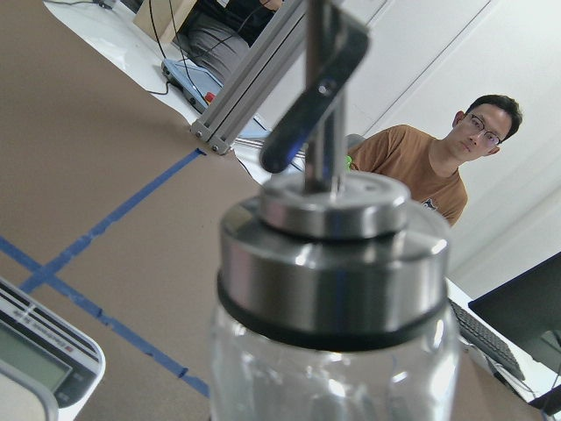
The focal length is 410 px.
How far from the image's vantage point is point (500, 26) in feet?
7.25

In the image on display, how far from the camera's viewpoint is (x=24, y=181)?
13.57 inches

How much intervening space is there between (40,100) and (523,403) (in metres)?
0.94

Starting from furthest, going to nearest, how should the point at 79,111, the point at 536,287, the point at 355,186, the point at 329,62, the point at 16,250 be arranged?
the point at 536,287, the point at 79,111, the point at 16,250, the point at 355,186, the point at 329,62

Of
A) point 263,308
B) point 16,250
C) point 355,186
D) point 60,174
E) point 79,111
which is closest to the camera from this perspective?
point 263,308

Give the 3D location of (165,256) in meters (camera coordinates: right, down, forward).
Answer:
(-0.113, 0.046, 0.395)

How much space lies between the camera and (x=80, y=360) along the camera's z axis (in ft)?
0.80

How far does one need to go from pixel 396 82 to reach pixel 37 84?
2.23 meters

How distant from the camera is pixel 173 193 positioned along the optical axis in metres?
0.48

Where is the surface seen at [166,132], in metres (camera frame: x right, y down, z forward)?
(-0.164, -0.111, 0.582)

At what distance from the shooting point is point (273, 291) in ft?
0.67

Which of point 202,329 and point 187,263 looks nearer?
point 202,329

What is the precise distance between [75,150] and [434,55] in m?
2.32

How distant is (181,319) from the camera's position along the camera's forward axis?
352mm

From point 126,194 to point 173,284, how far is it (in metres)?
0.12

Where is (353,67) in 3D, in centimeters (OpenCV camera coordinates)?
(3.2, -6.3, 17.9)

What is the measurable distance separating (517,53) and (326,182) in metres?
2.55

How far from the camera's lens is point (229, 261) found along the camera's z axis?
22.6 cm

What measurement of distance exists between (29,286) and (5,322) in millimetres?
53

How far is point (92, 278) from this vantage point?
321 millimetres

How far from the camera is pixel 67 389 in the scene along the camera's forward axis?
228 millimetres

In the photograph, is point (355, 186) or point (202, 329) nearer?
point (355, 186)

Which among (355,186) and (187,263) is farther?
(187,263)
